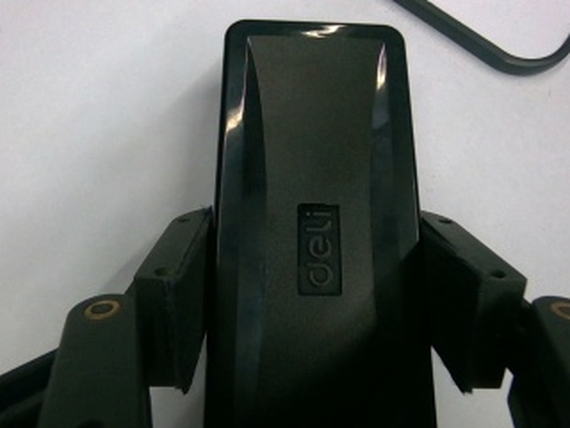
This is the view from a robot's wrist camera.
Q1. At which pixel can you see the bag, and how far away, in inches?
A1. I can't spot any bag.

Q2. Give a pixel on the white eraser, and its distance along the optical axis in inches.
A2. I can't answer that: there isn't a white eraser in the photo.

